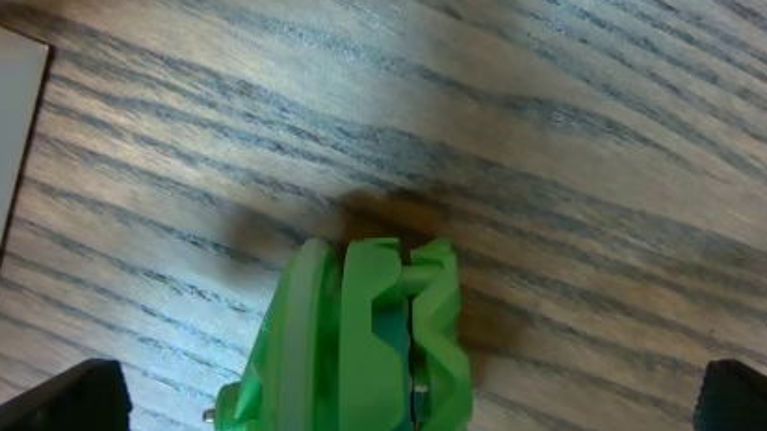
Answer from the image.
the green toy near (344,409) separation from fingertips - 29 mm
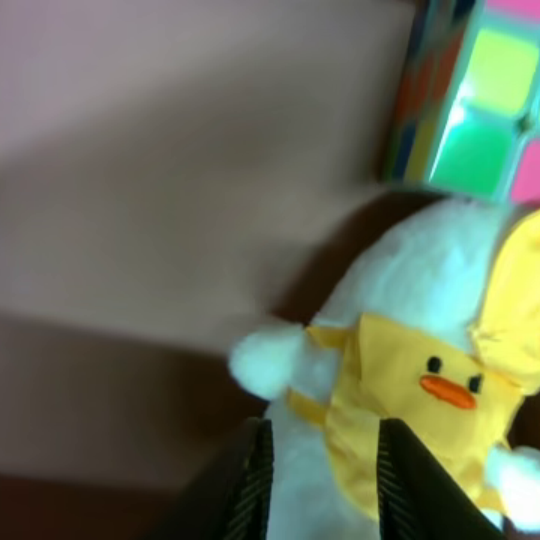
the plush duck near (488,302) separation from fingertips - 51 mm
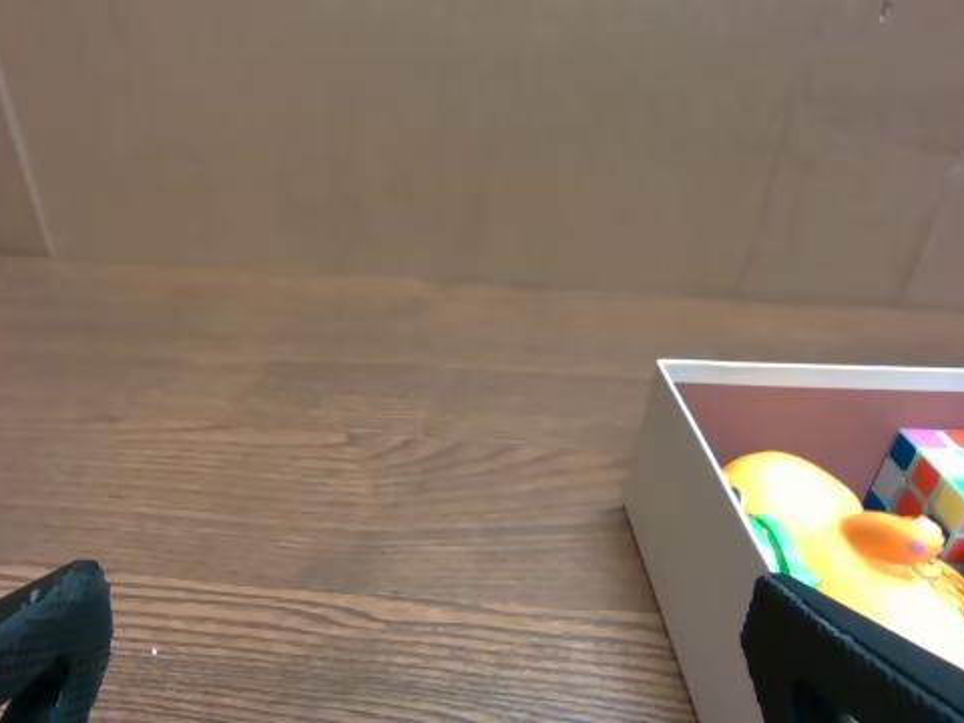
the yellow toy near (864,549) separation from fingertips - 221 mm
